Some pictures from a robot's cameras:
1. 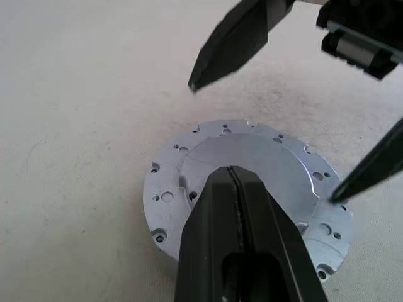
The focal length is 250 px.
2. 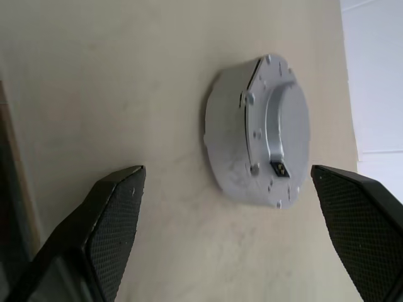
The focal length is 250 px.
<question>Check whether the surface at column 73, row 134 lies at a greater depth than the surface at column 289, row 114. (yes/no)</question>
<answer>no</answer>
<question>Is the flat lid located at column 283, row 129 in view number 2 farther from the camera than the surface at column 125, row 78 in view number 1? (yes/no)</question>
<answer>no</answer>
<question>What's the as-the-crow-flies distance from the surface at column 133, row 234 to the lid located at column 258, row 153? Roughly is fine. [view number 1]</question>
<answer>78 mm</answer>
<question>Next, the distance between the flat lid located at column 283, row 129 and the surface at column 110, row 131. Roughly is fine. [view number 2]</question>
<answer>87 mm</answer>
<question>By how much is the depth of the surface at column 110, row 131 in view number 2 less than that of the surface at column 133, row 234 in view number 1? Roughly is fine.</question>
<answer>33 mm</answer>
